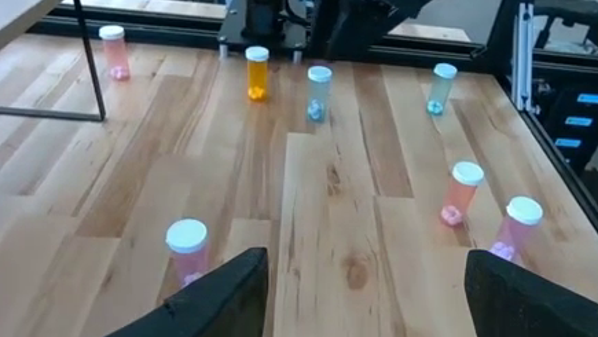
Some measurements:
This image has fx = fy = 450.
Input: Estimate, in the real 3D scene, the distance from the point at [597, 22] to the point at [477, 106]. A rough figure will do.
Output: 195 cm
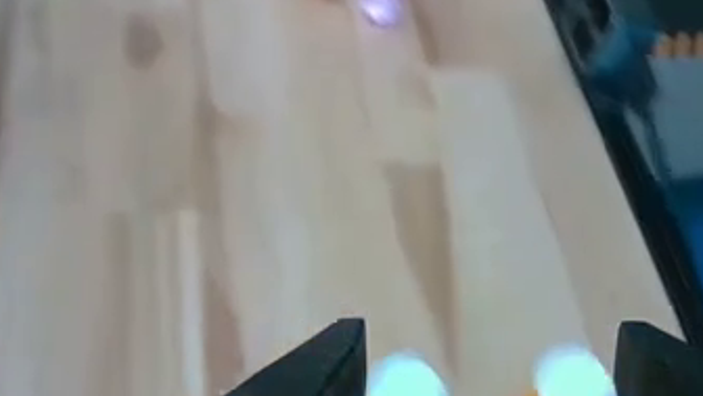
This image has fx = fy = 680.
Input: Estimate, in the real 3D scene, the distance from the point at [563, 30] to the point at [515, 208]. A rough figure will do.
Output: 14 cm
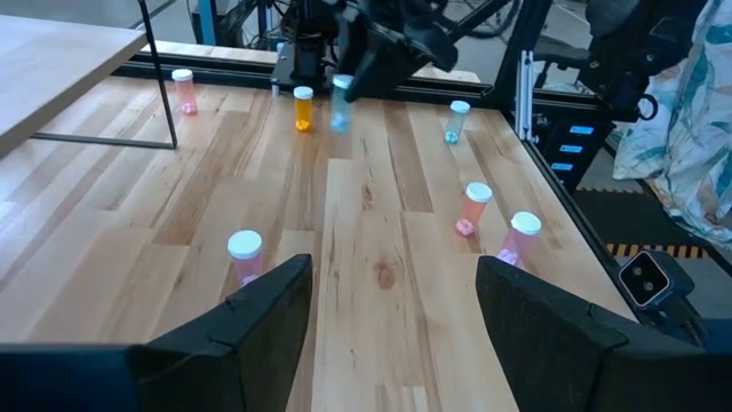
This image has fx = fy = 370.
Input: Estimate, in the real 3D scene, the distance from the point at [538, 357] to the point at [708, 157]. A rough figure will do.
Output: 255 cm
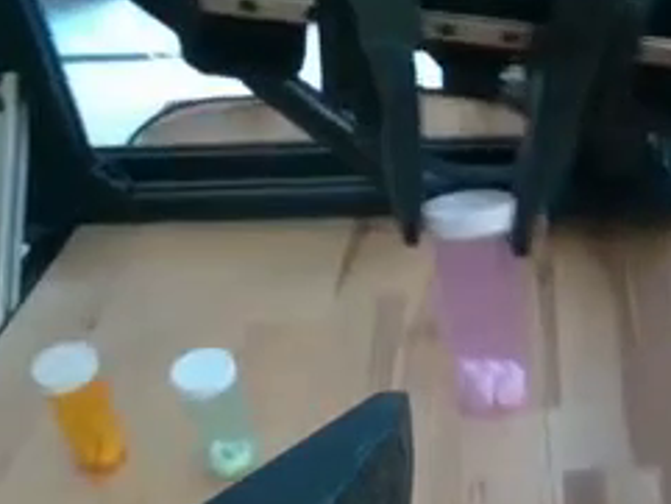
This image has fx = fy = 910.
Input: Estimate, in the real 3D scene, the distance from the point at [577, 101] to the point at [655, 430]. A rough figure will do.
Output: 23 cm
